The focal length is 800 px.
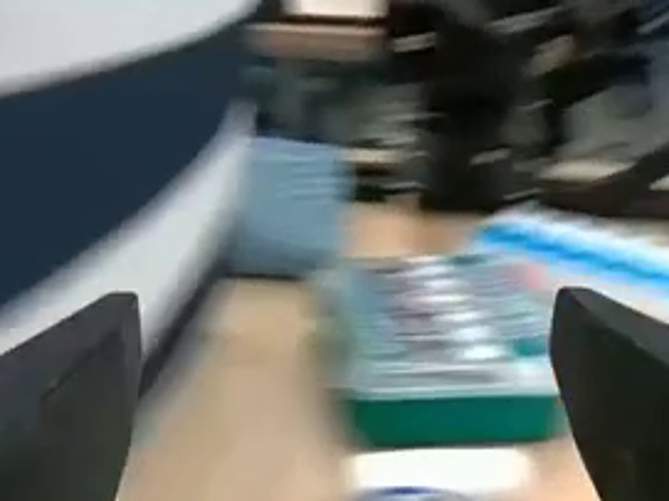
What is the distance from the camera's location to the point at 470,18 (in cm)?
55.2

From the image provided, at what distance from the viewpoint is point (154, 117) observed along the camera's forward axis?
26.3cm

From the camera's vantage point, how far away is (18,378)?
0.076 meters

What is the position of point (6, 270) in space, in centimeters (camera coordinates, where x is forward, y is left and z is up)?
(20.6, 8.7, -0.5)

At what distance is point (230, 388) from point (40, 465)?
15.63 inches

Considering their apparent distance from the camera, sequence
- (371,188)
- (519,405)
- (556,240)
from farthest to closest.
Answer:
(371,188) > (556,240) > (519,405)

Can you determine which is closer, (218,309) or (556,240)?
(218,309)

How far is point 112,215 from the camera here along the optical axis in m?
0.257

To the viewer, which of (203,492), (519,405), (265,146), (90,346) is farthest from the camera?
(265,146)

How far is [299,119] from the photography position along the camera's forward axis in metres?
2.189

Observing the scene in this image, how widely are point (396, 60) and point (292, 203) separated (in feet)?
0.449

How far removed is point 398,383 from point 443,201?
0.371 meters

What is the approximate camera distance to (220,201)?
0.414m

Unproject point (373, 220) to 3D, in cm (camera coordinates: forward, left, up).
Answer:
(72.5, -3.4, 2.8)

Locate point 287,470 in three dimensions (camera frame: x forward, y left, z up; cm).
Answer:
(39.7, 2.4, -10.6)

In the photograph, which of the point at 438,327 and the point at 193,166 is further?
the point at 438,327

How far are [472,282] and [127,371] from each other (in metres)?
0.407

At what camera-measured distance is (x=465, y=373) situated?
0.405 metres

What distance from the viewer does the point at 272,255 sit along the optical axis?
1.958 ft

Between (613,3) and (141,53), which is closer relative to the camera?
(141,53)

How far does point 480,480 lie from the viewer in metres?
0.365

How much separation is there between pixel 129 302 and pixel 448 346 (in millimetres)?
330

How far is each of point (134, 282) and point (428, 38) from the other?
34.5 centimetres
